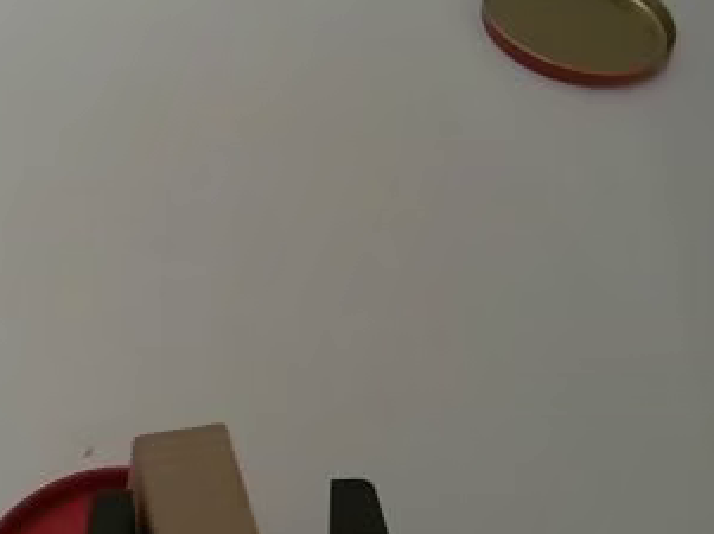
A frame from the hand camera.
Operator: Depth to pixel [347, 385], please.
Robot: 23.9cm
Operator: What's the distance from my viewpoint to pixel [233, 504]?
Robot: 15.9cm
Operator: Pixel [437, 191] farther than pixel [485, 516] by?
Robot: 6.7cm
